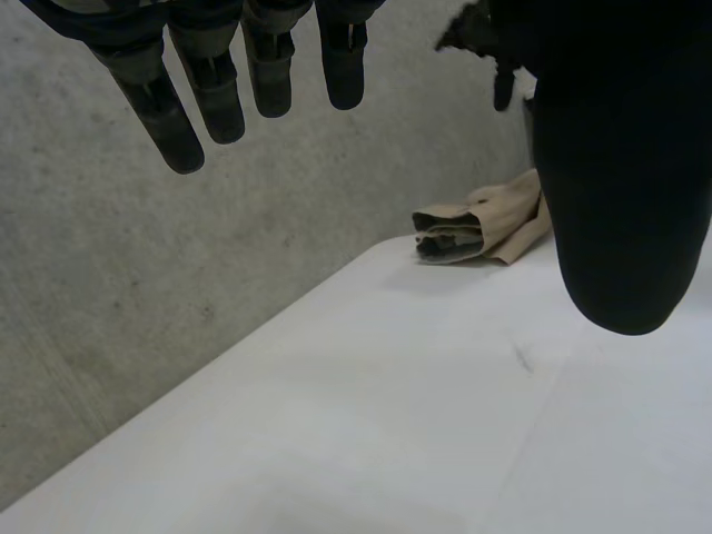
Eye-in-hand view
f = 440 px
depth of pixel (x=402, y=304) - 24in
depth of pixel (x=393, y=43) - 43in
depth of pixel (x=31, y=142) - 22in
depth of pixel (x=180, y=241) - 27in
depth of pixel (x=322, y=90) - 36in
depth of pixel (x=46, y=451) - 22in
